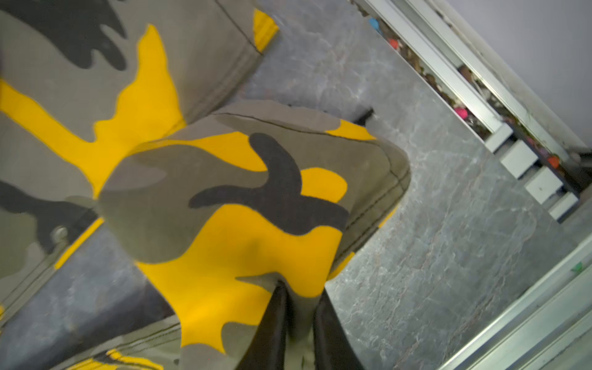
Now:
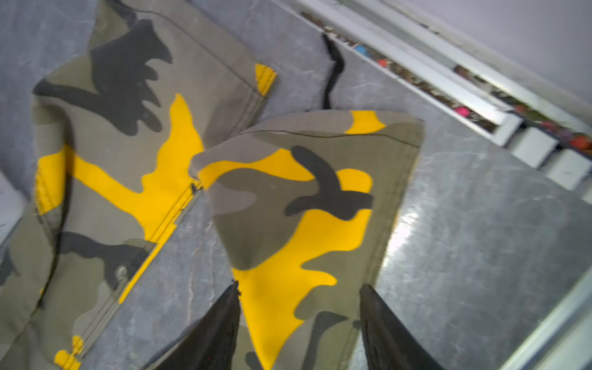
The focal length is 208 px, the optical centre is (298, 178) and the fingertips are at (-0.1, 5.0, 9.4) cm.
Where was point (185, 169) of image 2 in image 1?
[153, 122]
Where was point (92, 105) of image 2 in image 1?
[27, 15]
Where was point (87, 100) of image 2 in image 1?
[20, 6]
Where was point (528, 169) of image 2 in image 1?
[512, 180]
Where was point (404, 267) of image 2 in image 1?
[382, 260]
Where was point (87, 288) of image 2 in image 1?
[12, 248]
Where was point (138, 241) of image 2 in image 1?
[84, 200]
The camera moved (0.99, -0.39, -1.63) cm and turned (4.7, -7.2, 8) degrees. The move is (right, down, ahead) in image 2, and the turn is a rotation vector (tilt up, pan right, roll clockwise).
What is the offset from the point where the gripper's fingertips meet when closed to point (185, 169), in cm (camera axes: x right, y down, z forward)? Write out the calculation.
In image 1: (153, 122)
Lens distortion: small
Without the rotation = (153, 122) rotated by (-4.7, 7.2, -8) degrees = (186, 160)
Disparity in y = 160 - 169 = -9 px, too small to triangulate
Depth ≈ 18.7 cm
Right of the camera = (x - centre x) * depth / focal length = (185 - 298) * 18.7 / 208 = -10.2 cm
Down from the camera = (y - centre y) * depth / focal length = (169 - 178) * 18.7 / 208 = -0.8 cm
From the fingertips = (right, down, depth) - fingertips = (-10.2, -0.8, 18.7) - (-0.1, 5.0, 9.4) = (-10.1, -5.8, 9.3) cm
Would the fingertips close on that exact spot? no
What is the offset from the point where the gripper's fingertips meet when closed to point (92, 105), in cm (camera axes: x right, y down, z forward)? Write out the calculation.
In image 1: (27, 15)
Lens distortion: small, but non-square pixels can throw off triangulation
Depth ≈ 19.0 cm
Right of the camera ≈ -18.9 cm
Down from the camera ≈ -6.3 cm
From the fingertips = (right, down, depth) - fingertips = (-18.9, -6.3, 19.0) - (-0.1, 5.0, 9.4) = (-18.8, -11.3, 9.6) cm
Would the fingertips close on that exact spot? no
